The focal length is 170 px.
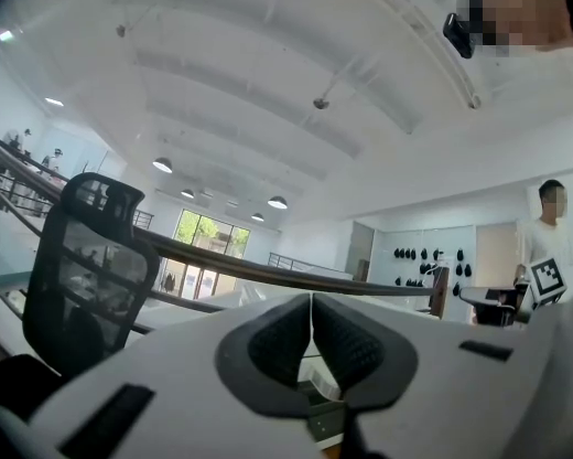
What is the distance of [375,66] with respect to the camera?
56.18 inches

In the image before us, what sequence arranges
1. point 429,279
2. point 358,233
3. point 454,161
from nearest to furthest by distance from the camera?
point 454,161, point 429,279, point 358,233

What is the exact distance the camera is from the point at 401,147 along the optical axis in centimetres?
226.7

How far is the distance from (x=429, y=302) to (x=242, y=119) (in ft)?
14.84

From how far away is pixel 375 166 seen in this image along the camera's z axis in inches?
110.91

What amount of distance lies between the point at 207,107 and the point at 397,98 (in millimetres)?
3777

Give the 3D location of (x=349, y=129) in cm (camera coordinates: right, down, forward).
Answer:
(121.4, -196.7, 277.1)

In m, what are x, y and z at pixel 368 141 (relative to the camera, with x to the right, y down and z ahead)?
(1.678, -1.820, 2.900)

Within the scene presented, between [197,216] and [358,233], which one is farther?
[197,216]

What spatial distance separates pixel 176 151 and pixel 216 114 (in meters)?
2.23

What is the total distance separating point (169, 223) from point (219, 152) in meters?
3.39

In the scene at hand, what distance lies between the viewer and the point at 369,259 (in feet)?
13.59

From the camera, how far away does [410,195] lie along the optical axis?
6.518 ft

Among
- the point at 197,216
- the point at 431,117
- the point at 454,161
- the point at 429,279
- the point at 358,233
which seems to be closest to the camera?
the point at 454,161

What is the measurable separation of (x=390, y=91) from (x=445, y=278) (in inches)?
106.66

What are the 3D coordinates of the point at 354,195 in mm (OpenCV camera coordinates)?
(1411, -697, 3235)

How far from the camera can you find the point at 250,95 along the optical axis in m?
2.60

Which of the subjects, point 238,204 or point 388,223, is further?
point 238,204

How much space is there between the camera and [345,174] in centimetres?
368.3

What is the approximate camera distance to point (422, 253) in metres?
3.15

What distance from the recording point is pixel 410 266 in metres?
3.37

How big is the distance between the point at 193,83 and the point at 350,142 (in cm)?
352.9

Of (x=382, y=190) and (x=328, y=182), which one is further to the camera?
(x=328, y=182)
